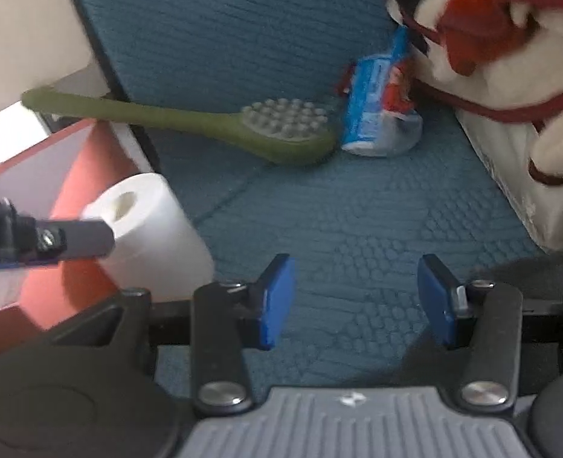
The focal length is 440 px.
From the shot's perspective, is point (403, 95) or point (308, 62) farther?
point (308, 62)

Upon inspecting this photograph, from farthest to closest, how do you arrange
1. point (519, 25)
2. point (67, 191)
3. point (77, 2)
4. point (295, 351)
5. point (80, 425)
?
point (77, 2)
point (67, 191)
point (295, 351)
point (519, 25)
point (80, 425)

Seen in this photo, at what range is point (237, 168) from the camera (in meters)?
0.527

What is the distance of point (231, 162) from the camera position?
1.770 ft

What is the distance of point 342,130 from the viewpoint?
486 mm

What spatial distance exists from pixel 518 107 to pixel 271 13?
12.73 inches

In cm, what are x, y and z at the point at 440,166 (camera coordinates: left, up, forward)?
(-15.4, 5.9, 41.1)

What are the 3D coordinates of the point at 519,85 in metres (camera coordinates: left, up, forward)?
(-0.162, 0.095, 0.263)

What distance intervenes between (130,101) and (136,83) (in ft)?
0.092

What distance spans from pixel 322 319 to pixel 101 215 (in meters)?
0.213

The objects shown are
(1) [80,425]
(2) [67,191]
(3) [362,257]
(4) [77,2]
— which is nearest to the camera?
(1) [80,425]

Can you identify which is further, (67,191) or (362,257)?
(67,191)

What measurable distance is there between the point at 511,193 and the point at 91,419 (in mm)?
362

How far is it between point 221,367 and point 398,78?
406 mm

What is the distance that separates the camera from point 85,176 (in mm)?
460

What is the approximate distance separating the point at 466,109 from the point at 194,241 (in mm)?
285

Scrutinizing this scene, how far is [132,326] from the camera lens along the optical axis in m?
0.080

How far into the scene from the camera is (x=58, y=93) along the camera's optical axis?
1.738 feet

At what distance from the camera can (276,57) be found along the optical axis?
51.5cm

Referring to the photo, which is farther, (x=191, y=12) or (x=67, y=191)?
(x=191, y=12)

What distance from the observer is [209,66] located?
51.7 centimetres

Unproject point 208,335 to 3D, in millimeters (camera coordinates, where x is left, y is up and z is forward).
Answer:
(13, -19, 78)

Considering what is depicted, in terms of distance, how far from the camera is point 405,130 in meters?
0.418
